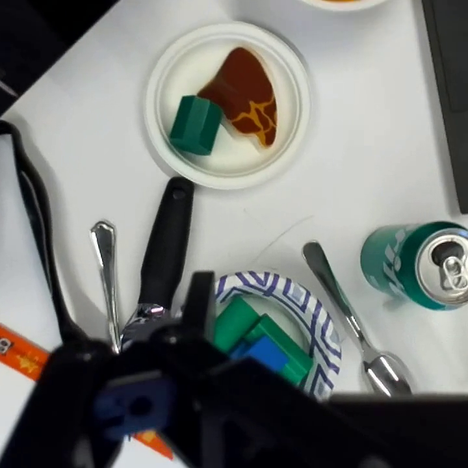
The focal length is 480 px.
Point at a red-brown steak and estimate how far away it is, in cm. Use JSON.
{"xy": [242, 81], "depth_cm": 43.0}
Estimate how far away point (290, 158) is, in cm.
44.5
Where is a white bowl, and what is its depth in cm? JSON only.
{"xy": [325, 338], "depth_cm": 40.7}
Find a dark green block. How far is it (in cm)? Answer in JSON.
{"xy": [196, 125], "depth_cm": 40.2}
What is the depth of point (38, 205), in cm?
40.9
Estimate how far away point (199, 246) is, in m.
0.439
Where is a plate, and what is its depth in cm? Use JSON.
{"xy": [236, 164], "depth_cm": 44.1}
